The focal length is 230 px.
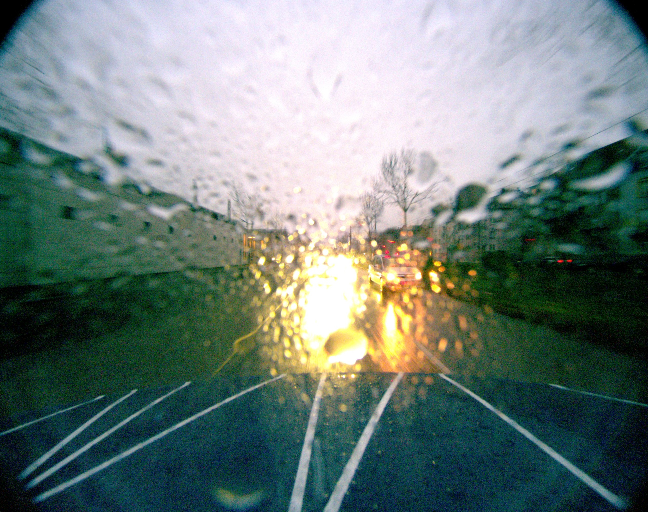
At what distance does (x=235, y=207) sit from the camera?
1639 cm

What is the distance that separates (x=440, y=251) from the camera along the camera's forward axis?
7612 cm

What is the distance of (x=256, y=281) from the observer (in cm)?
1445

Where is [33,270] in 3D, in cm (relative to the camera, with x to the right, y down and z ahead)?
(-1231, 49, 960)

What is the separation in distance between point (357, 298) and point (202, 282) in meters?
9.83

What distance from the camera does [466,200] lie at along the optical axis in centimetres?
2792

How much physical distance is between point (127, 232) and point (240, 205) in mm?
7074

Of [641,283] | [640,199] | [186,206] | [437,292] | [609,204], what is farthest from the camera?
[609,204]

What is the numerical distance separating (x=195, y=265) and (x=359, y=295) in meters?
18.2

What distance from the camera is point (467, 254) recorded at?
202 ft

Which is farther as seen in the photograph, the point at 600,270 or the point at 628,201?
the point at 628,201

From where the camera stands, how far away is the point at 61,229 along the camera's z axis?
10.6m

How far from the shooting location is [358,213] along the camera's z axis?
88.4 feet

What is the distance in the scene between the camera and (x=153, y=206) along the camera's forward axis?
16.2m

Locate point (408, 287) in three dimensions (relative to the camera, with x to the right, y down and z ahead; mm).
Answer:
(3552, 1245, 9743)

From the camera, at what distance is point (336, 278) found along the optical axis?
631 inches

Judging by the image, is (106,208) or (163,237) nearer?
(106,208)

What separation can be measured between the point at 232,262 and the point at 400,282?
25.2 meters

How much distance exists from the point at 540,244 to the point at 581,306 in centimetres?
3106

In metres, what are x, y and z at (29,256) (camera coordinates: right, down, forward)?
(-12.32, -0.09, 9.46)

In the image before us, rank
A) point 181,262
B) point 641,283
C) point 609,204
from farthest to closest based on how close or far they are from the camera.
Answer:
1. point 609,204
2. point 181,262
3. point 641,283

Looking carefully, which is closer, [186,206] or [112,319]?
[112,319]

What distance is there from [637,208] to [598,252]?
6.65m
